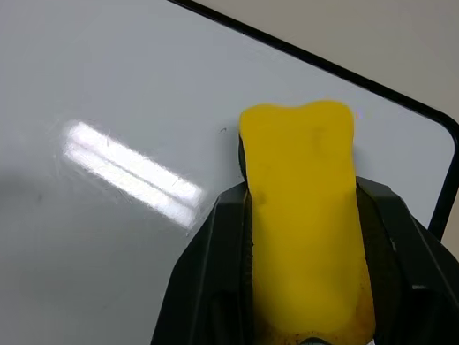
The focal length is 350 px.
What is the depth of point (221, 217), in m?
0.079
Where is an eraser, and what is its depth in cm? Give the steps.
Pixel: (305, 214)
Edges: (298, 106), (316, 337)
Span in the image = √((316 - 298)² + (337 - 106)²) = 232 px
Physical span ≈ 6.2 cm
Distance = focal length × physical span / span in the image = 350 × 6.2 / 232 = 9.4 cm
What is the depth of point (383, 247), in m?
0.074
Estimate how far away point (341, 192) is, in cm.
9.4
